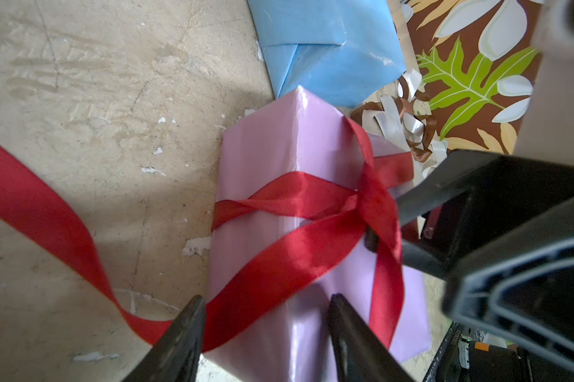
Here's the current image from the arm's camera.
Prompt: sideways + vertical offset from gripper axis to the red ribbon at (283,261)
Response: right 0.5 cm / up 2.2 cm

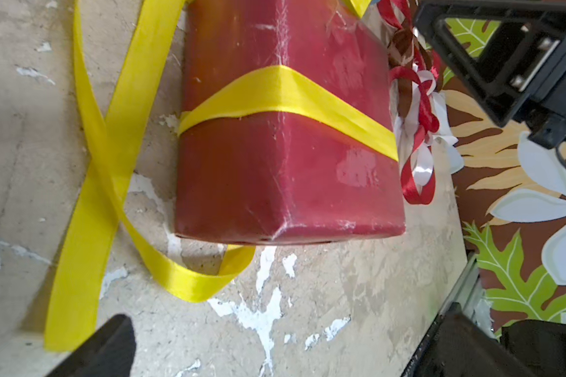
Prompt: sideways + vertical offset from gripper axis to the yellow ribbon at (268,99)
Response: left 1.0 cm / up 4.1 cm

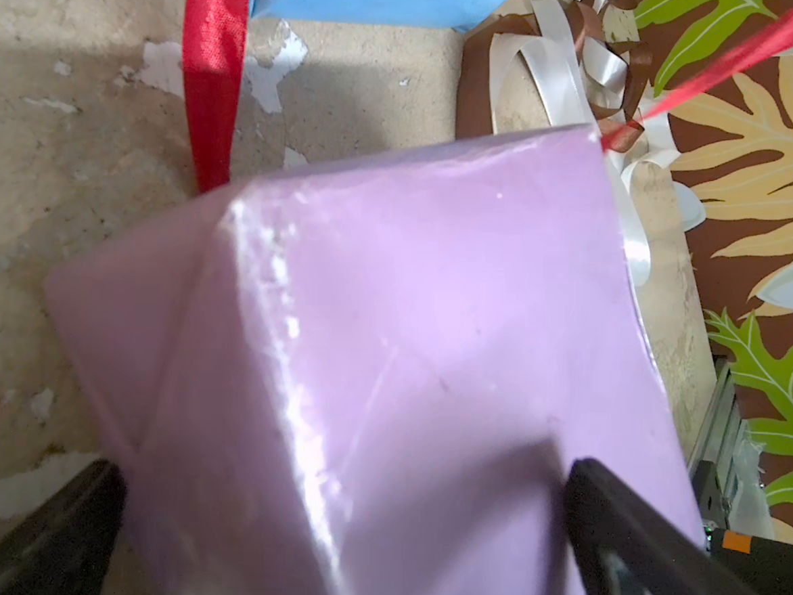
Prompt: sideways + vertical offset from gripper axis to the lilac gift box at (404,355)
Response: right 0.9 cm / up 3.9 cm

